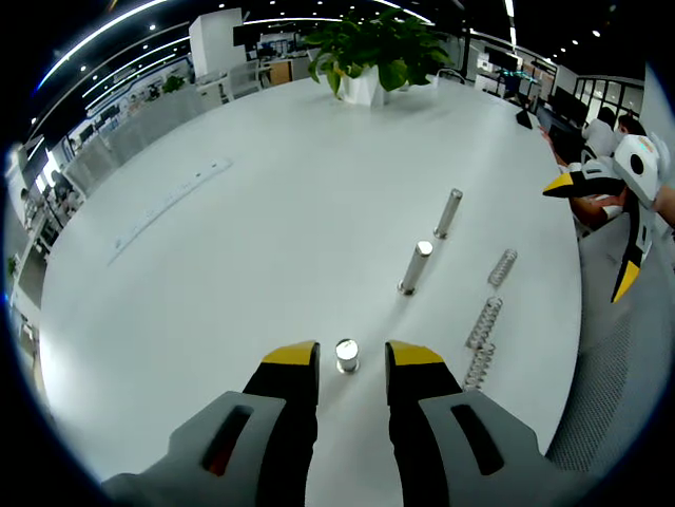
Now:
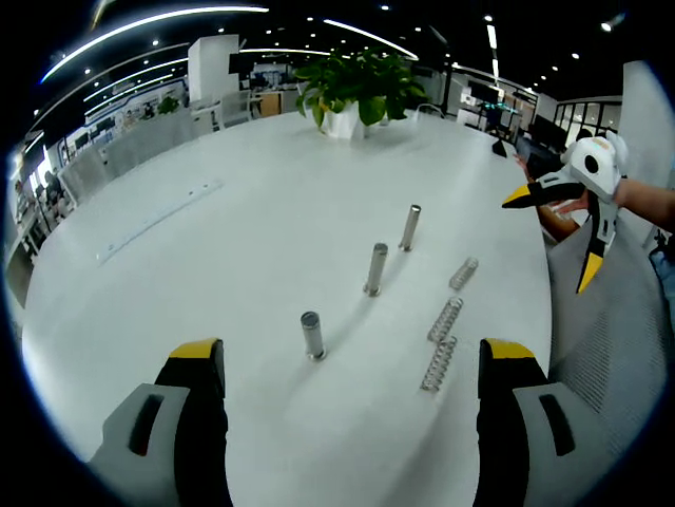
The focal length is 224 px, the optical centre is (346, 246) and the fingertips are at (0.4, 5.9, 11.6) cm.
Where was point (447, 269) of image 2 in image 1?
[485, 262]
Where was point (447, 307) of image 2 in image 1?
[487, 309]
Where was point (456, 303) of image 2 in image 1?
[496, 304]
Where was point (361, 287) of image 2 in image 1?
[395, 285]
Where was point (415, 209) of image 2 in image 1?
[455, 194]
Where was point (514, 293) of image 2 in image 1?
[549, 291]
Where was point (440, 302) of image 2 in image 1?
[479, 302]
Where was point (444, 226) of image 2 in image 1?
[479, 209]
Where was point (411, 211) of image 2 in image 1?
[452, 197]
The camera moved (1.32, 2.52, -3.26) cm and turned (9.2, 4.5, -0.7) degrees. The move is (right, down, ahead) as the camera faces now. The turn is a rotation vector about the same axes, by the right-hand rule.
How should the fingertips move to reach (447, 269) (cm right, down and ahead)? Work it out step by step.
Match in image 1: (485, 262)
Lens distortion: large, but it has little effect on this depth
Corrected for the turn = (485, 262) rotated by (-9.2, -4.5, 0.7) degrees = (464, 299)
Shift in y = 299 - 269 = 30 px
Pixels from centre = 299 - 246 = 53 px
Depth = (focal length * move down - pixels from centre * move ahead) / shift = (224 * 2.52 - 53 * (-3.26)) / 30 = (564.48 - (-172.78)) / 30 = 737.26 / 30 = 24.6 cm
Right of the camera: about 12.1 cm
Down from the camera: about 2.7 cm
From the fingertips = (right, down, depth) - fingertips = (12.1, 2.7, 24.6) - (0.4, 5.9, 11.6) = (11.7, -3.2, 13.0) cm
Between the fingers? no
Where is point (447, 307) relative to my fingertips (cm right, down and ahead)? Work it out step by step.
Match in image 1: (487, 309)
Lens distortion: too large to triangulate
Depth by eye: about 19.9 cm
Right of the camera: about 10.0 cm
Down from the camera: about 6.0 cm
From the fingertips = (right, down, depth) - fingertips = (10.0, 6.0, 19.9) - (0.4, 5.9, 11.6) = (9.6, 0.1, 8.3) cm
Between the fingers? no
